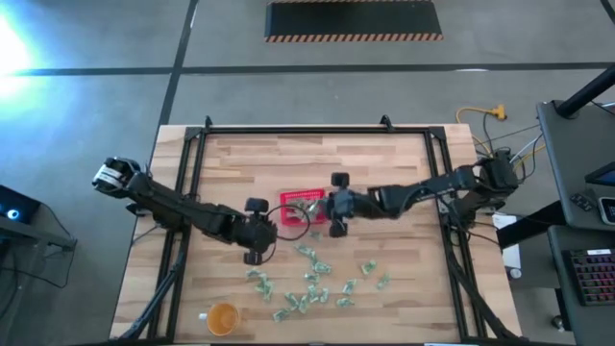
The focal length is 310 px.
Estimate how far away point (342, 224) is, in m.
0.89
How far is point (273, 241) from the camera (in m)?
0.81
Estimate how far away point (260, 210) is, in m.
0.86
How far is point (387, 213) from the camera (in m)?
0.76
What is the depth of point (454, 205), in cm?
90.2
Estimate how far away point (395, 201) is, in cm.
75.3
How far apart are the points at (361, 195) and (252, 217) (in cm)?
33.3
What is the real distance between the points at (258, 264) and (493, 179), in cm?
62.1
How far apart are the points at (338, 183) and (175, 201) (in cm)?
43.0
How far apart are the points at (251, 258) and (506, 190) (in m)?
0.65
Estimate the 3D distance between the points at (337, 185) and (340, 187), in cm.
2.5
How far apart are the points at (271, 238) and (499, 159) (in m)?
0.58
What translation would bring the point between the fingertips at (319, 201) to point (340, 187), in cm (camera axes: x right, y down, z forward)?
5.9, -4.5, -6.6
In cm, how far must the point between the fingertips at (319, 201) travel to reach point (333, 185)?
10.5
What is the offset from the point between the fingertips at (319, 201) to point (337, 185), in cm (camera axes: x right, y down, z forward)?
4.9, -5.4, -8.6
